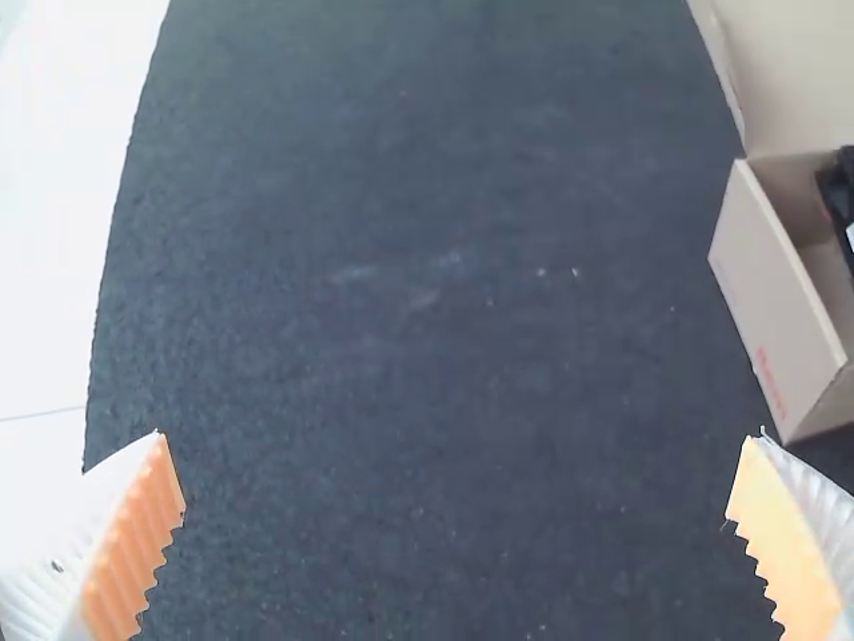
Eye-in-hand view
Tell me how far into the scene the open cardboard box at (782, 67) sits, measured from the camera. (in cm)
33.8 cm
